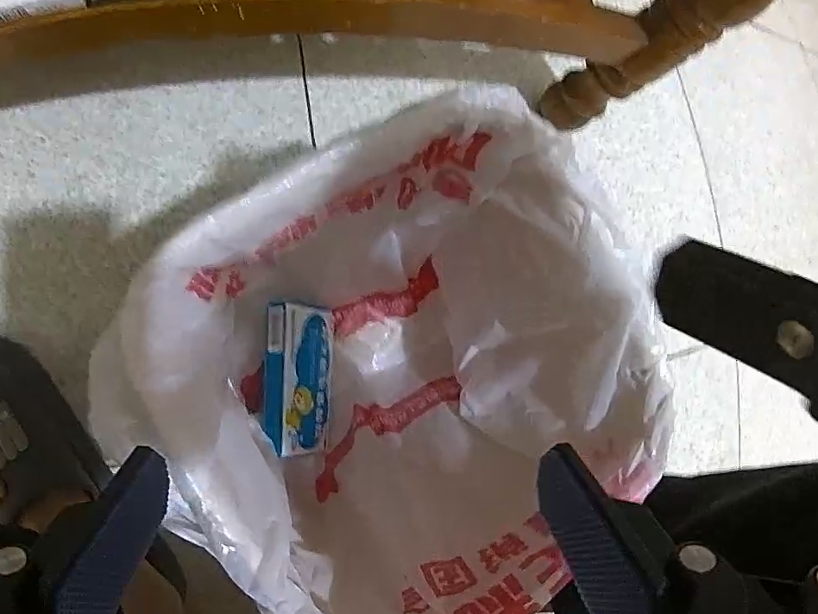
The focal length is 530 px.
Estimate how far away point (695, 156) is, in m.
0.545
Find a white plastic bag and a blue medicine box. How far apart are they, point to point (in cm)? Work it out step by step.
White plastic bag: at (538, 212), depth ~ 25.3 cm
Blue medicine box: at (303, 377), depth ~ 38.0 cm
Offset across the image ~ 16.3 cm
Depth offset = 38.0 - 25.3 = 12.7 cm
Total distance = sqrt(offset across the image**2 + depth offset**2) = sqrt(16.3**2 + 12.7**2) = 20.7 cm
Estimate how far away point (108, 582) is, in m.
0.080
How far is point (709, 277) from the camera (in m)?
0.081
